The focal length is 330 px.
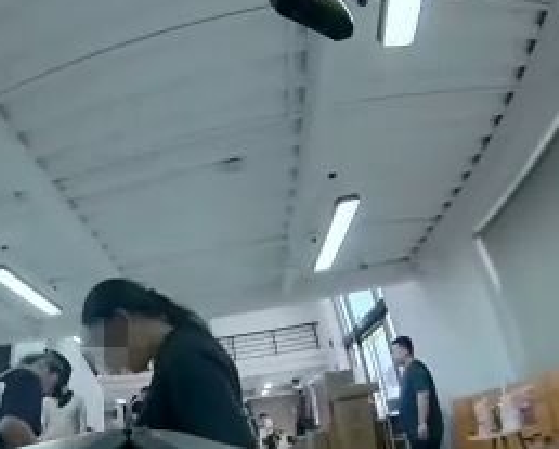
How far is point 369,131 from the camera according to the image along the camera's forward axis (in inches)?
104.66

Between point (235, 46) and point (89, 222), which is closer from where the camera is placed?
point (235, 46)

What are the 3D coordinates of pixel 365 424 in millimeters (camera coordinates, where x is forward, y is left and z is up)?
(4545, -1422, -2737)

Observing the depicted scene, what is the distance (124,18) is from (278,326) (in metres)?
4.86

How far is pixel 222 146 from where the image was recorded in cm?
234.8

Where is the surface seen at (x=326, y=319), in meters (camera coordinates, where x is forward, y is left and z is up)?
(5.514, -0.801, -1.505)

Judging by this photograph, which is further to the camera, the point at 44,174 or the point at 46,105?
the point at 44,174

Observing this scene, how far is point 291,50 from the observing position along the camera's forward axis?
1.93 metres

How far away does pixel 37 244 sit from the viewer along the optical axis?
2.49 m

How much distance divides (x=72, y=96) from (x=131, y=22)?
56.0cm

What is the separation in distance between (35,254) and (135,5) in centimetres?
252.5

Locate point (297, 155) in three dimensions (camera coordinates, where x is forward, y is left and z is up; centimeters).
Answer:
(265.7, -15.0, 52.3)

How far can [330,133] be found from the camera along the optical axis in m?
2.56

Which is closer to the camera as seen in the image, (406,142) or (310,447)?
(406,142)

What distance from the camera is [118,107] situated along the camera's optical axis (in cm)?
180.2

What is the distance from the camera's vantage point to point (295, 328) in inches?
215.45

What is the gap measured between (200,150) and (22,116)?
4.008 ft

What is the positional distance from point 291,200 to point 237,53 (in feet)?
4.96

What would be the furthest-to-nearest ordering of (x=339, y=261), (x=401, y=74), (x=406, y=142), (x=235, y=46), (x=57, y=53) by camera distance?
1. (x=339, y=261)
2. (x=406, y=142)
3. (x=401, y=74)
4. (x=235, y=46)
5. (x=57, y=53)

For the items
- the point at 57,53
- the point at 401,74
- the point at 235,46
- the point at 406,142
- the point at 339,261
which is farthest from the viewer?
the point at 339,261

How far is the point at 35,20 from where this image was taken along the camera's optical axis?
3.975ft

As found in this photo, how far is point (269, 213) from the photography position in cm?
318.1

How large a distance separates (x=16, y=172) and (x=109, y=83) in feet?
2.91
